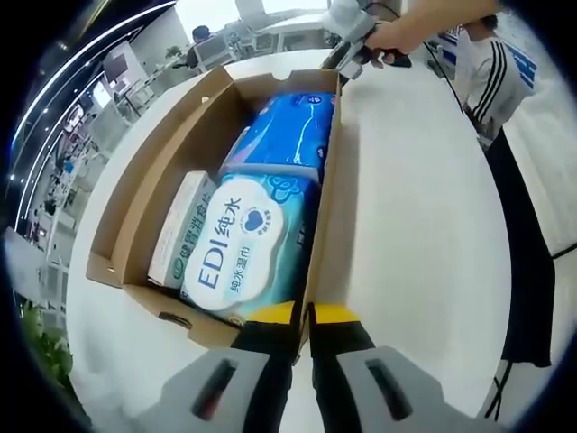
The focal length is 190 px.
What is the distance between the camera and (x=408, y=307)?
147 mm

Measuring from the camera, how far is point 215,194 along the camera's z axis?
0.156 m

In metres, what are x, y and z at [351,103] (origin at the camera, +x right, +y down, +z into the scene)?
(0.091, -0.204, 0.281)

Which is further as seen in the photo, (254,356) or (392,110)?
(392,110)

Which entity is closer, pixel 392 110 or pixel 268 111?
pixel 268 111

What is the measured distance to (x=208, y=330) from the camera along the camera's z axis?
4.01 inches

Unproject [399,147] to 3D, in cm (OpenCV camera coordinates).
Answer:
(13.9, -10.0, 22.4)

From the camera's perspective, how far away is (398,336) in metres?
0.137

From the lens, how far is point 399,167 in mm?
211

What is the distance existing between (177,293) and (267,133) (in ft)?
0.588

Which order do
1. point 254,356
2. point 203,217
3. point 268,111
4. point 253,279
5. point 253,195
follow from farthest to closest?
point 268,111, point 203,217, point 253,195, point 253,279, point 254,356

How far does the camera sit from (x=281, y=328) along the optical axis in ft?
0.247

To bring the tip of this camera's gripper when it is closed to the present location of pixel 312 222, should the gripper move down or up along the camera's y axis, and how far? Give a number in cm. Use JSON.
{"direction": "up", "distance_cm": 4.9}

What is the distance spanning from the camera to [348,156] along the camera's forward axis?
0.230m

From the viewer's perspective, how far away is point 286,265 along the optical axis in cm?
13.3

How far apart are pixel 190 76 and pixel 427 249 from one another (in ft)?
13.406

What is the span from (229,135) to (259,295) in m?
0.210

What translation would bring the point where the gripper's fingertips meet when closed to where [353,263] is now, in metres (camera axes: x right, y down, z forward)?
(0.055, -0.009, 0.051)

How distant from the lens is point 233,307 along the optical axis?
0.118 metres

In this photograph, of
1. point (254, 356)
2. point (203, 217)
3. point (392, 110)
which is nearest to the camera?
point (254, 356)

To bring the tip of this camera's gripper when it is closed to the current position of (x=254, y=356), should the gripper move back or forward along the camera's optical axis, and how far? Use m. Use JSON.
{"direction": "back", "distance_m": 0.070}

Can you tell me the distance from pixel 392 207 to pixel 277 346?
0.595ft

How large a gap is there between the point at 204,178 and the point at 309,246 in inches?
4.69

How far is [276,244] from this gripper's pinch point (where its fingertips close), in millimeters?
36

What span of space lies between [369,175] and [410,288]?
0.443 feet

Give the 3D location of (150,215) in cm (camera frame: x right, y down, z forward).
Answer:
(-13.5, -0.5, 13.5)

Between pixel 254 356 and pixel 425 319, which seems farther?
pixel 425 319
